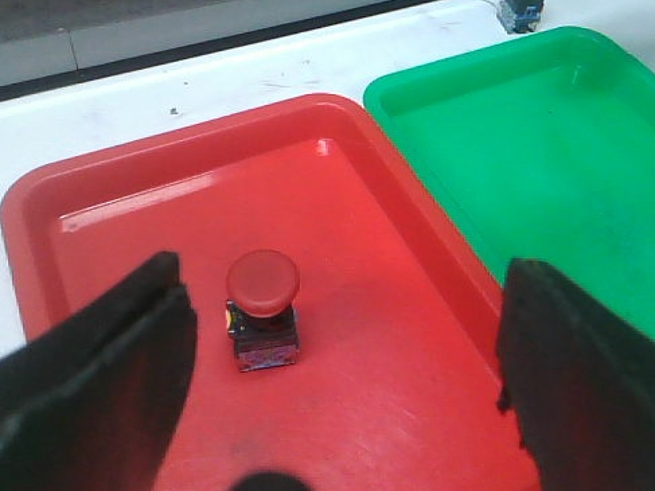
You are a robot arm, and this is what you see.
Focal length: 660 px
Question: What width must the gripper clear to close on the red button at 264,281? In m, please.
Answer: 0.037

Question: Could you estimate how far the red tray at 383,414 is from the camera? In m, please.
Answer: 0.376

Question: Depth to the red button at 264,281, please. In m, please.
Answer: 0.342

